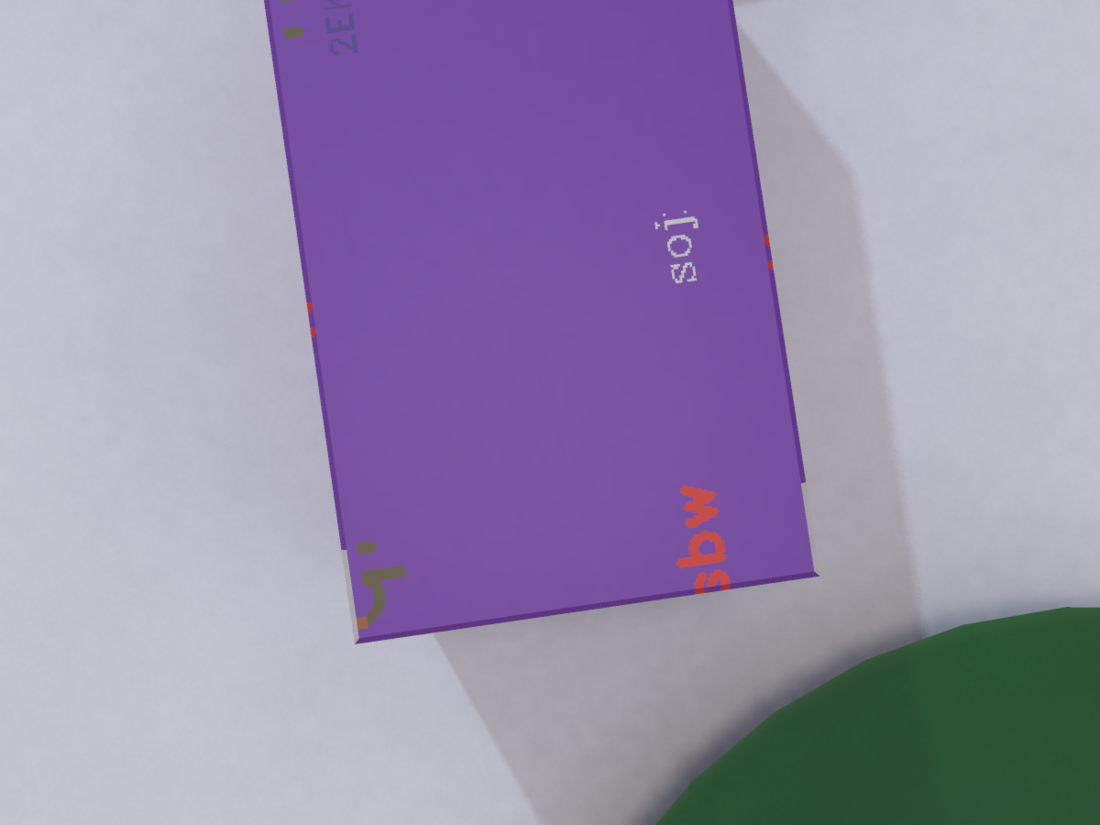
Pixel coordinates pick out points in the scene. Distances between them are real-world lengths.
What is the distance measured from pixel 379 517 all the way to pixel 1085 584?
14.6 centimetres

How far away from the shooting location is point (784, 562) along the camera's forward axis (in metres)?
0.201

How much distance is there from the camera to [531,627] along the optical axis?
281 mm

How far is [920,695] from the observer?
0.862 feet

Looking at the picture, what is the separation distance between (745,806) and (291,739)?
0.272 feet

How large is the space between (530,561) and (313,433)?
0.092 metres

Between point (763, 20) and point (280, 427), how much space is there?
117 mm

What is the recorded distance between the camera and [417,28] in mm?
204

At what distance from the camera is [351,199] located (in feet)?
0.665

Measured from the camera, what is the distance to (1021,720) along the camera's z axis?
0.874 feet

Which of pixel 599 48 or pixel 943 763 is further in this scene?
pixel 943 763

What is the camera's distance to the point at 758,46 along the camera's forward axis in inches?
11.21

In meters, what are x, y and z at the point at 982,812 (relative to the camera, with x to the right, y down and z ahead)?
(0.077, 0.071, 0.272)

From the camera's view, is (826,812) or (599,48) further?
(826,812)

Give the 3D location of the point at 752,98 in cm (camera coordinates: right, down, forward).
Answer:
(3.7, -5.8, 28.5)

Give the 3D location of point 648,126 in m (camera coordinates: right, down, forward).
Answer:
(0.013, -0.038, 0.203)

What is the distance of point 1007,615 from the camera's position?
0.281 m

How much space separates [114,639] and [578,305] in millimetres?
128

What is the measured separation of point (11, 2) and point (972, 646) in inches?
8.21

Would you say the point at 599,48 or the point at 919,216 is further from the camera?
the point at 919,216

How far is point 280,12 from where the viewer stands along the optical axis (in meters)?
0.204
